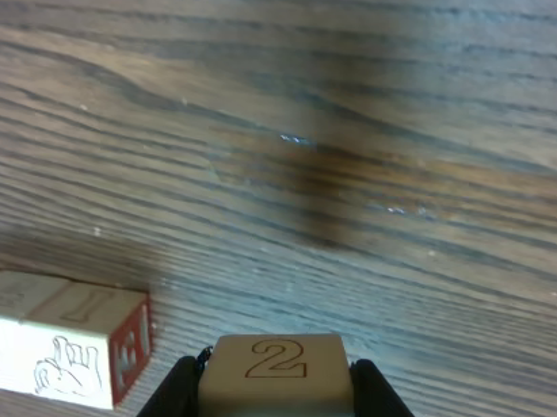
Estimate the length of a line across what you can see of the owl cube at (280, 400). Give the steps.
Physical size ≈ 2.7 cm
Edge pixels: (199, 400), (353, 400)
Apparent size = 353 − 199 = 154 px
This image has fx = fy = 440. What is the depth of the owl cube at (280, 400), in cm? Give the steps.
Depth = focal length × physical size ÷ apparent size = 440 × 2.7 ÷ 154 = 7.7 cm
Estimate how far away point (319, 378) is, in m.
0.08
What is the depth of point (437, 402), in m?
0.16
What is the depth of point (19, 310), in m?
0.14
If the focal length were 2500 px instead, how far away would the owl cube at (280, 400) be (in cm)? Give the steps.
Depth = focal length × physical size ÷ apparent size = 2500 × 2.7 ÷ 154 = 43.8 cm
